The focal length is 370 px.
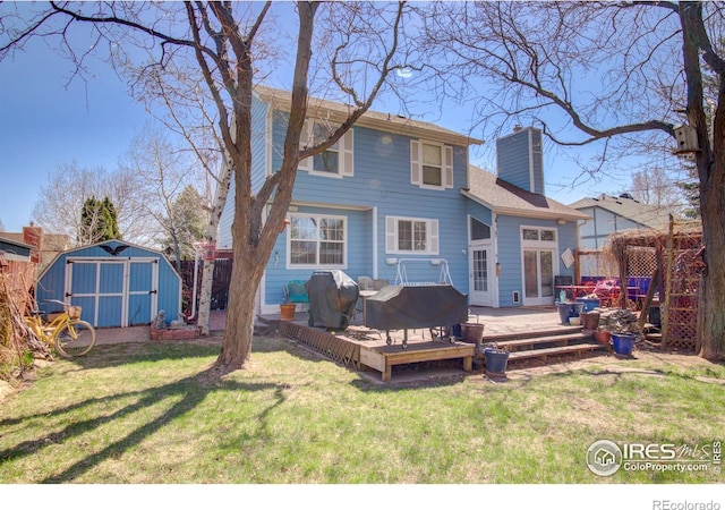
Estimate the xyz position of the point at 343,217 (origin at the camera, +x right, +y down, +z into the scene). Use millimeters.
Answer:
(-580, -1177, 11531)

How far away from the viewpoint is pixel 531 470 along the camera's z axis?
9.43ft

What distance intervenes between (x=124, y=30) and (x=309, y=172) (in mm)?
5480

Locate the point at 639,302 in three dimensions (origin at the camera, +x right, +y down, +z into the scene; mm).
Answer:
(7518, 1276, 10094)

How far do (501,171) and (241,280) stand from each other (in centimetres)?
1357

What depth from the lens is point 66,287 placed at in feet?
29.7

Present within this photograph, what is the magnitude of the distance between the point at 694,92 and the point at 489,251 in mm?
6452

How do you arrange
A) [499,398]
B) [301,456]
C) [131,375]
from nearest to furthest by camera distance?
[301,456] < [499,398] < [131,375]

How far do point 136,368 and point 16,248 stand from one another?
378cm

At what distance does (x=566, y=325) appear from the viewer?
792 cm

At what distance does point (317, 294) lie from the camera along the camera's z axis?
7840mm

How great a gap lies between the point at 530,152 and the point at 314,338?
1202 cm

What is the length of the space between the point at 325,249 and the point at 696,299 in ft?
28.8

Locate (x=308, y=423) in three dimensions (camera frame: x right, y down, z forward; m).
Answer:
(-0.54, 1.69, 3.73)

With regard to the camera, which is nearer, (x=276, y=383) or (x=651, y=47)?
(x=276, y=383)

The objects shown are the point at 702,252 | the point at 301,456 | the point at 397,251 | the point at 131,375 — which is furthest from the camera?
the point at 397,251

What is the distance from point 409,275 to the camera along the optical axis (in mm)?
11945

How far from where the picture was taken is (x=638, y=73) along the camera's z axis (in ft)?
26.0

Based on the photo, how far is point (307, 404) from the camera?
170 inches

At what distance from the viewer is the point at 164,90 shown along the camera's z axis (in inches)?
277

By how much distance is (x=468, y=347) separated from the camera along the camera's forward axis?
5.89 meters

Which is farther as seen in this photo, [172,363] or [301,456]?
[172,363]

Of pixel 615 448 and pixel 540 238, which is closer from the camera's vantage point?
pixel 615 448
